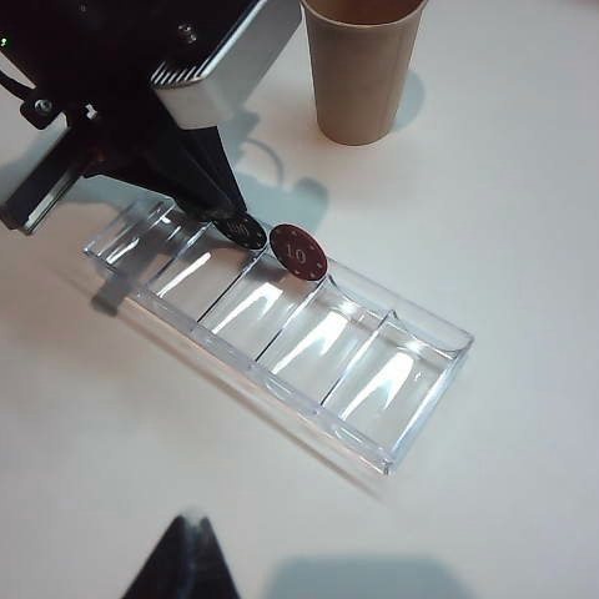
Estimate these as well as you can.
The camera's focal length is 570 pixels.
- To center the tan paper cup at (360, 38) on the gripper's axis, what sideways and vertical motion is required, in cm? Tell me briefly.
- Go 6.5 centimeters right and 4.1 centimeters up.
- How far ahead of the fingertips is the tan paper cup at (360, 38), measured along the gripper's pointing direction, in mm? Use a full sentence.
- Along the tool axis, the tan paper cup at (360, 38) sits beyond the tool tip by 272 millimeters.
